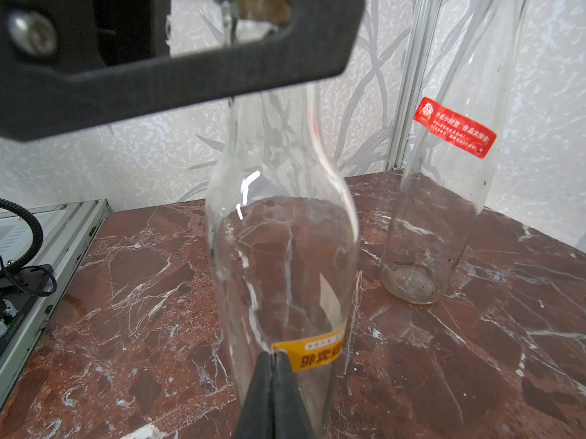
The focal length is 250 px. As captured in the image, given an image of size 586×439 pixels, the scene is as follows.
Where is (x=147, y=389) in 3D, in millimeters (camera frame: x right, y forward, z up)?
(-130, 207, -141)

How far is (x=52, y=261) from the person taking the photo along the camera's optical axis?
0.34m

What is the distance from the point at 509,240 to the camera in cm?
41.3

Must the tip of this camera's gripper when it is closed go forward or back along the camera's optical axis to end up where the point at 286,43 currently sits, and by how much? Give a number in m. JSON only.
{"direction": "back", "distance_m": 0.042}

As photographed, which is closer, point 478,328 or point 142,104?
point 142,104

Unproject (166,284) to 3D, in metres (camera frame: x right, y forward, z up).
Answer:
(-0.168, 0.311, -0.079)

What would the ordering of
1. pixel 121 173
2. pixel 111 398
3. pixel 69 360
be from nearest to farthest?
pixel 111 398 → pixel 69 360 → pixel 121 173

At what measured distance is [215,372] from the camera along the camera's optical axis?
22.4cm

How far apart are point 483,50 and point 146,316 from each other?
15.36 inches

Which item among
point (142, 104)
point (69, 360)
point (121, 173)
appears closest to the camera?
point (142, 104)

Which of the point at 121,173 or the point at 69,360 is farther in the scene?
the point at 121,173

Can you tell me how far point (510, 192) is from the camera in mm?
491

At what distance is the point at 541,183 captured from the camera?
0.45m

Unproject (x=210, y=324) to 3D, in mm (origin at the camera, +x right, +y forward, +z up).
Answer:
(-92, 265, -108)

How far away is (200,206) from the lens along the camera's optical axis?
1.580ft

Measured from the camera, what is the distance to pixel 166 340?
0.24 meters

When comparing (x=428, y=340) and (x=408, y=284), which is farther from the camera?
(x=408, y=284)

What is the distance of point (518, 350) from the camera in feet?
0.85

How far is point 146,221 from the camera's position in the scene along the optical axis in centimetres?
43.3

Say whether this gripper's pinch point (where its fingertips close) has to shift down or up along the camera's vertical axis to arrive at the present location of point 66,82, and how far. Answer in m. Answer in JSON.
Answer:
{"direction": "up", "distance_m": 0.077}

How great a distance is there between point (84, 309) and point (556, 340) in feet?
1.68

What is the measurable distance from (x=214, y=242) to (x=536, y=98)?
58.6 cm

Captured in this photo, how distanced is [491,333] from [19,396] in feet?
1.49

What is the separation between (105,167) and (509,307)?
0.69m

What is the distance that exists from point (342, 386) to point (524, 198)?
0.47m

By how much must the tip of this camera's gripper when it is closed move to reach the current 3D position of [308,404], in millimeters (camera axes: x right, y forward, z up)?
(15, 18, -27)

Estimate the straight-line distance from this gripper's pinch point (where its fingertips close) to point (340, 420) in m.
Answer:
0.15
